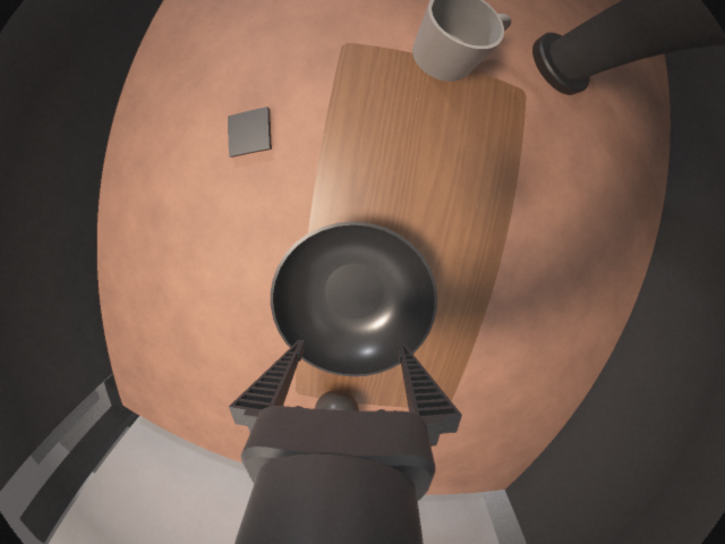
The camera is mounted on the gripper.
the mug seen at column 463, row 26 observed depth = 7.4in
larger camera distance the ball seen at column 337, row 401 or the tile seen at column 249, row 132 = the ball
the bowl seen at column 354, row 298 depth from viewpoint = 11.6in
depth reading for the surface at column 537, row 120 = 9.5in
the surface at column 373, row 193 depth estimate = 10.6in
